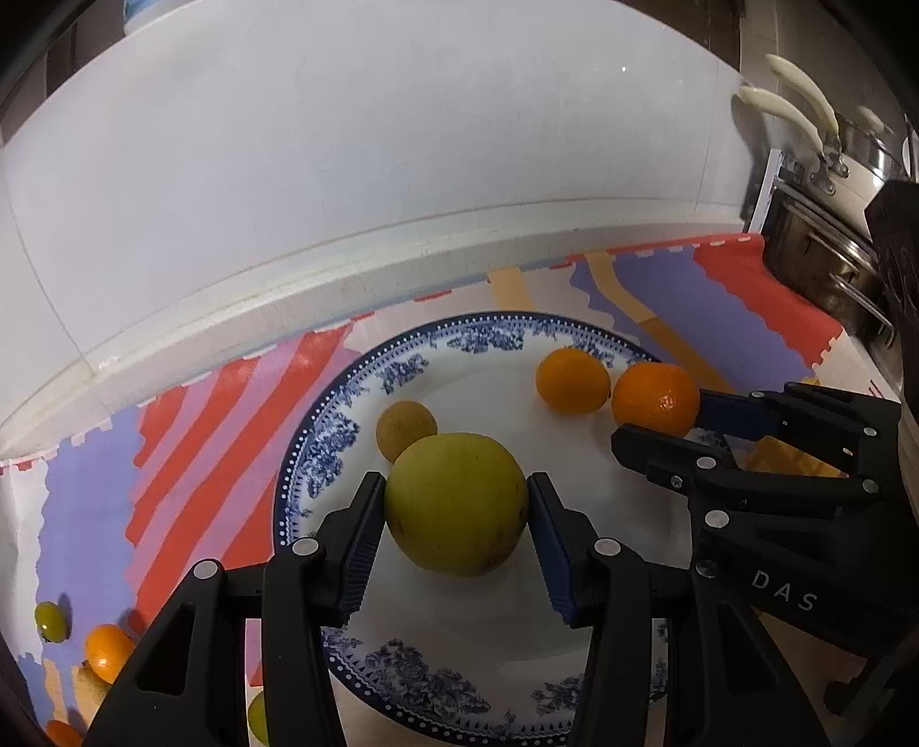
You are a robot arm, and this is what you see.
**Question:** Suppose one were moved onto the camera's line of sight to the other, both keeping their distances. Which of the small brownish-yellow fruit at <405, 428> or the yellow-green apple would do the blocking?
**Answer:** The yellow-green apple

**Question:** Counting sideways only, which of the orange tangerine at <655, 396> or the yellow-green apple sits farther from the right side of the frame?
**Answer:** The yellow-green apple

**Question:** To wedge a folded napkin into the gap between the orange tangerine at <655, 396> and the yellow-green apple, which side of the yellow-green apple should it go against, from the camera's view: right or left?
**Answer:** Right

